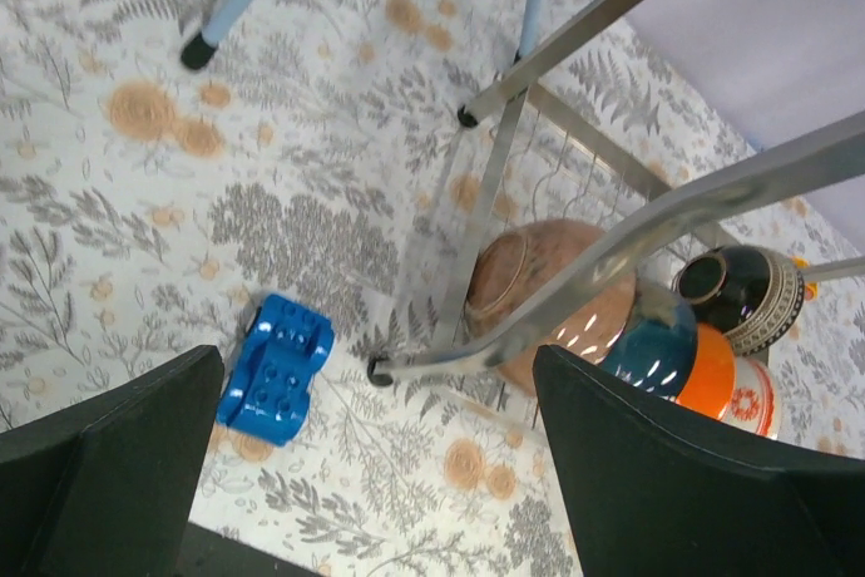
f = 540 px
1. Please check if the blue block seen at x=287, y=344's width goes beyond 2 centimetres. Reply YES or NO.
YES
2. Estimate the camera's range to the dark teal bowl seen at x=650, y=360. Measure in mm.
About 357 millimetres
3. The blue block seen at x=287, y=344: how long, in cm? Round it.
About 9 centimetres
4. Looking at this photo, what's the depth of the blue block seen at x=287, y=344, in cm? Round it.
About 37 centimetres
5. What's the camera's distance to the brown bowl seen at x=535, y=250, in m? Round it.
About 0.34 metres
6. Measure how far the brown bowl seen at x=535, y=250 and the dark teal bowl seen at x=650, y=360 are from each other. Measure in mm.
About 109 millimetres
